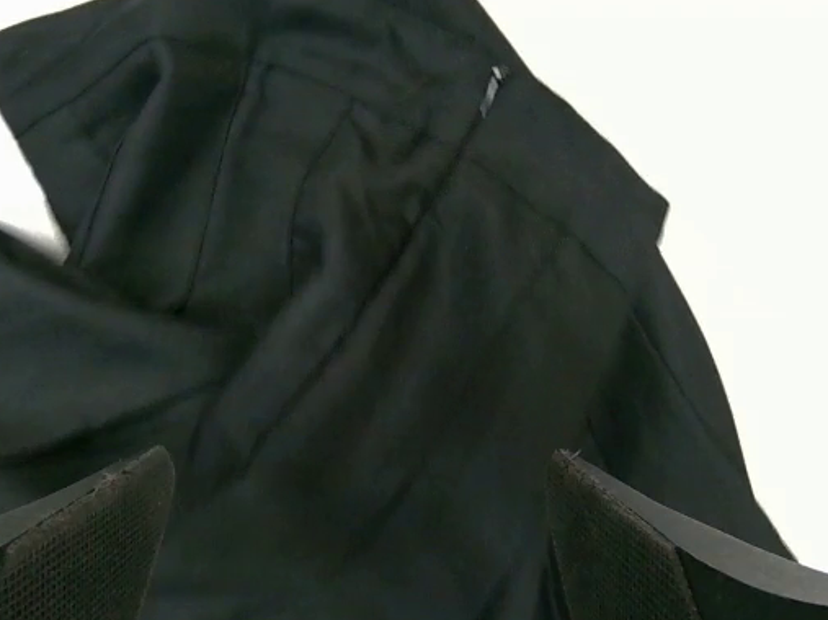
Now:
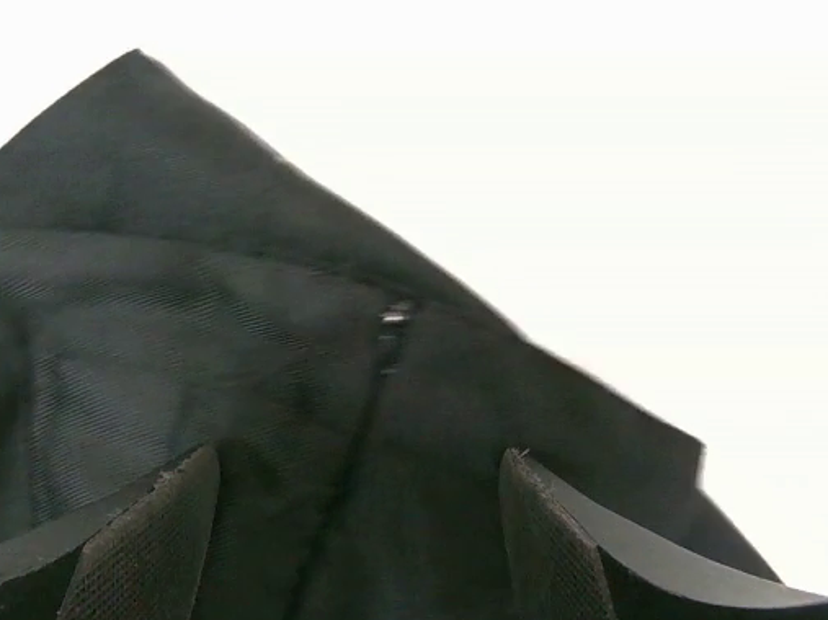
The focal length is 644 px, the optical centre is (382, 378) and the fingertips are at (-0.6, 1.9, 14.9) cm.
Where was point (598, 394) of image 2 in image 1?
[609, 154]
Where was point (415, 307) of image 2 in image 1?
[509, 72]
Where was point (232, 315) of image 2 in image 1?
[391, 58]
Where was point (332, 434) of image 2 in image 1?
[440, 148]
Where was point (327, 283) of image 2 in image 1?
[459, 44]
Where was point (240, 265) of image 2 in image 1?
[408, 21]
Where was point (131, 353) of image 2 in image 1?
[320, 73]
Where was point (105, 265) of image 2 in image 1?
[323, 6]
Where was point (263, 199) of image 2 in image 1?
out of view
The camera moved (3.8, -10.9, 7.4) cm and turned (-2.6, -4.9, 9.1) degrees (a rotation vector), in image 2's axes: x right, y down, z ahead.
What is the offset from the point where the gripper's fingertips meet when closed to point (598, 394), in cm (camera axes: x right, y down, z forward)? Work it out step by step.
Match in image 1: (609, 154)
Lens distortion: small
With the camera's turn undone = (609, 154) rotated by (2.6, 4.9, -9.1) degrees = (634, 73)
Disparity in y = 73 − 394 = -321 px
Pixels from centre = 73 − 378 = -305 px
Depth = (focal length × move down − pixels from centre × move ahead) ÷ disparity = (644 × (-10.9) − (-305) × 7.4) ÷ (-321) = (-7019.6 − (-2257)) ÷ (-321) = -4762.6 ÷ (-321) = 14.8 cm
Right of the camera = (x − centre x) × depth ÷ focal length = (598 − 382) × 14.8 ÷ 644 = 5.0 cm
Down from the camera = (y − centre y) × depth ÷ focal length = (394 − 378) × 14.8 ÷ 644 = 0.4 cm
Offset = (right, down, depth) − fingertips = (5.0, 0.4, 14.8) − (-0.6, 1.9, 14.9) = (5.6, -1.5, -0.1) cm
Between the fingers? no
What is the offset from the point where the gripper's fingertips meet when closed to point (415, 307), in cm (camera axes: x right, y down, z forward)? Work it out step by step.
Match in image 1: (509, 72)
Lens distortion: small
With the camera's turn undone = (509, 72) rotated by (2.6, 4.9, -9.1) degrees = (516, 8)
Disparity in y = 8 − 307 = -299 px
Pixels from centre = 8 − 378 = -370 px
Depth = (focal length × move down − pixels from centre × move ahead) ÷ disparity = (644 × (-10.9) − (-370) × 7.4) ÷ (-299) = (-7019.6 − (-2738)) ÷ (-299) = -4281.6 ÷ (-299) = 14.3 cm
Right of the camera = (x − centre x) × depth ÷ focal length = (415 − 382) × 14.3 ÷ 644 = 0.7 cm
Down from the camera = (y − centre y) × depth ÷ focal length = (307 − 378) × 14.3 ÷ 644 = -1.6 cm
Offset = (right, down, depth) − fingertips = (0.7, -1.6, 14.3) − (-0.6, 1.9, 14.9) = (1.3, -3.5, -0.6) cm
Between the fingers? no
